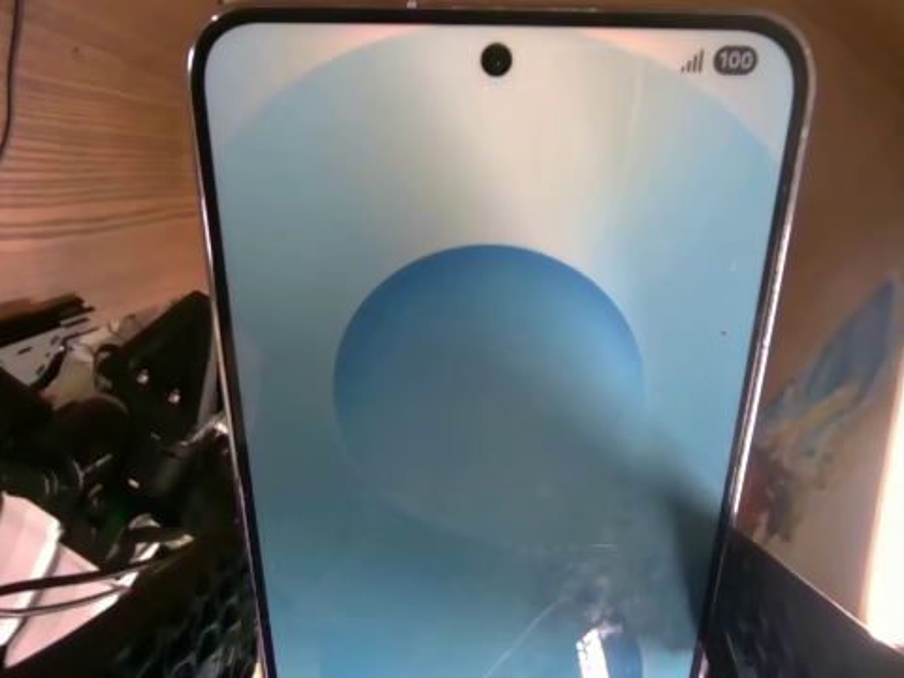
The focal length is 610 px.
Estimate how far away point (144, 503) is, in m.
0.441
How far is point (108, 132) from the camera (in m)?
0.475
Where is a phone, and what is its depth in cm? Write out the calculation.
Pixel: (501, 177)
Edges: (221, 342), (763, 342)
Size in the image = 763 - 221 = 542 px
Real size ~ 7.2 cm
Distance from the camera = focal length * real size / size in the image = 610 * 7.2 / 542 = 8.1 cm
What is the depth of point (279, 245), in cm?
7.8
